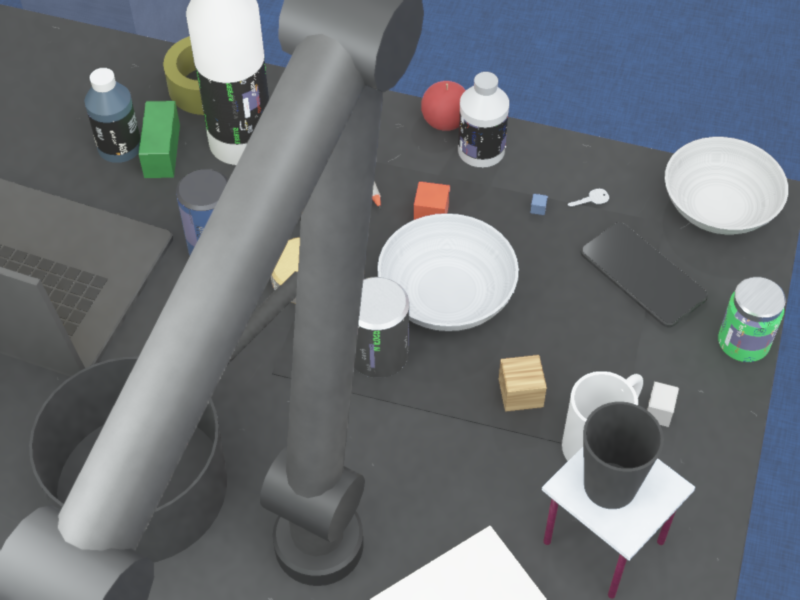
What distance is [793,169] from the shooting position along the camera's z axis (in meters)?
2.857

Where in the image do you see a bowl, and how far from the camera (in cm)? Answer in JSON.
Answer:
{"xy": [726, 185], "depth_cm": 176.6}

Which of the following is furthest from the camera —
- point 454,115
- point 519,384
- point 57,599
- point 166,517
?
point 454,115

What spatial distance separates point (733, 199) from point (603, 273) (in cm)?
21.9

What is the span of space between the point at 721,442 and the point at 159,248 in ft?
2.402

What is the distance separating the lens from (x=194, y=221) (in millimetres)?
1616

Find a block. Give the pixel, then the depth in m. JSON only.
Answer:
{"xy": [159, 139], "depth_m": 1.758}

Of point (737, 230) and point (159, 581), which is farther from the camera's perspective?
point (737, 230)

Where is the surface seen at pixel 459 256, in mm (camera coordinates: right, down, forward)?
(75, -55, 1692)

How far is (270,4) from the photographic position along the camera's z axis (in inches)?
124.59

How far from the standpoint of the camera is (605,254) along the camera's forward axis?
1.692 m

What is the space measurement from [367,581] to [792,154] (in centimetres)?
179.6

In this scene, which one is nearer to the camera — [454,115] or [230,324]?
[230,324]

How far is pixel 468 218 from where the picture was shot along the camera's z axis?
5.496 ft

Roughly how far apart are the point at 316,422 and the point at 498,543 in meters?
0.299

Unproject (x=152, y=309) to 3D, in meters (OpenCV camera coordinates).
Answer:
(-0.307, 0.012, 1.657)

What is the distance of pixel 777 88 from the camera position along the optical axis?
9.835 feet

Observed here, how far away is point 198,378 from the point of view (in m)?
0.914

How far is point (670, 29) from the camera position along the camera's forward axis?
122.45 inches
